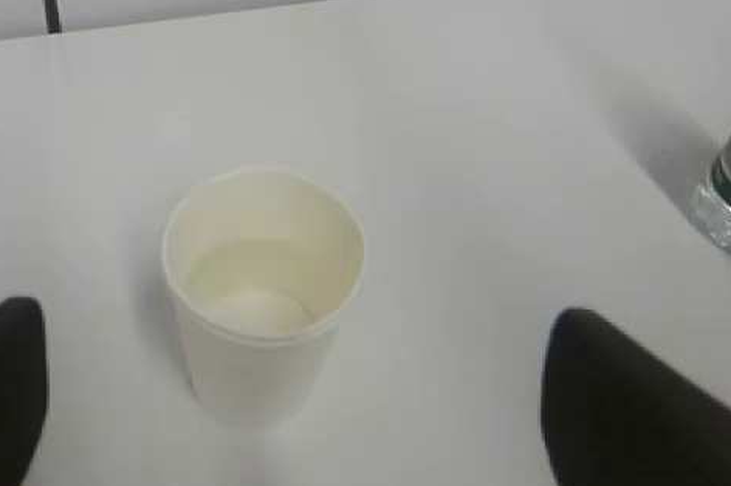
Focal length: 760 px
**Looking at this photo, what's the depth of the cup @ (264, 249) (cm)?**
30.5

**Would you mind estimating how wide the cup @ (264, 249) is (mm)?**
64

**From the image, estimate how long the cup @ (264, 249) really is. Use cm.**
8.9

